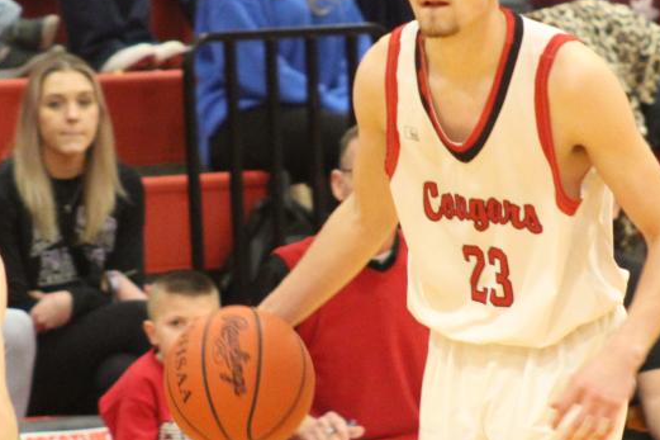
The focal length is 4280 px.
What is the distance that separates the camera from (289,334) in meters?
10.0

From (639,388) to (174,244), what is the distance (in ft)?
9.01

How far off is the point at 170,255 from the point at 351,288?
2.35 metres

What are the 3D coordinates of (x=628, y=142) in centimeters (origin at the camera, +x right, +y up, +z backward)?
(64, 17, -923)

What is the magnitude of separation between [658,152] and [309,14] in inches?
63.5

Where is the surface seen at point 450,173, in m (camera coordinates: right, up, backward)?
(0.27, 0.11, -9.59)

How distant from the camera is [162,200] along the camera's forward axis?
15231mm

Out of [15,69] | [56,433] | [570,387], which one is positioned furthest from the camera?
[15,69]

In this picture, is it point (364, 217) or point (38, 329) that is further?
point (38, 329)

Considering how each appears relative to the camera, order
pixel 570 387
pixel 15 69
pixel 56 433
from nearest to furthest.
pixel 570 387
pixel 56 433
pixel 15 69

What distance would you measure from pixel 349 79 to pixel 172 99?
122 centimetres

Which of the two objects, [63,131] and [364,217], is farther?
[63,131]

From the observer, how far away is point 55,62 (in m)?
13.6

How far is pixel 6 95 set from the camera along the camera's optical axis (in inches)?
606

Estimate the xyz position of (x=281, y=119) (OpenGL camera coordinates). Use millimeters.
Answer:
(-169, 351, -15012)

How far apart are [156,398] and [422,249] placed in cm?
285

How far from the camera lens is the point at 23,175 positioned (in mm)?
13492

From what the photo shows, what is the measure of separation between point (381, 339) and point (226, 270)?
225 centimetres

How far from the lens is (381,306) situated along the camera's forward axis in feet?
42.6

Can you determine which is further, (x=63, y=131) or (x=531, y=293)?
(x=63, y=131)

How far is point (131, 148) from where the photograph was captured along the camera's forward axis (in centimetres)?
1578

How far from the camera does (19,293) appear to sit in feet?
43.7

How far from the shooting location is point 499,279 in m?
9.47
